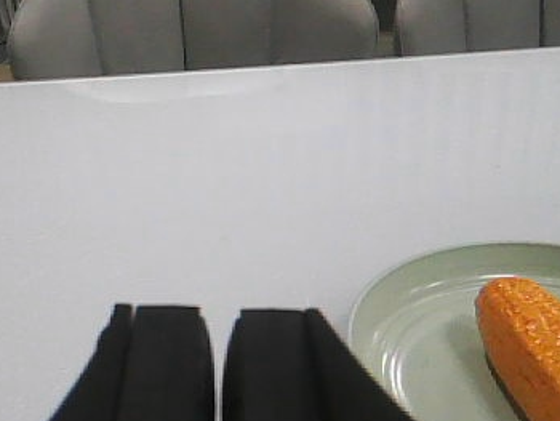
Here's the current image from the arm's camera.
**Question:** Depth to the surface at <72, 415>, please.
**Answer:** about 8.6 cm

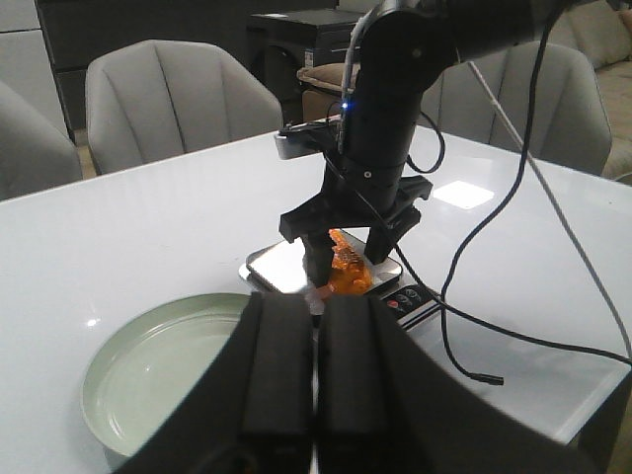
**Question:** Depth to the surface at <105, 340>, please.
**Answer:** about 49.4 cm

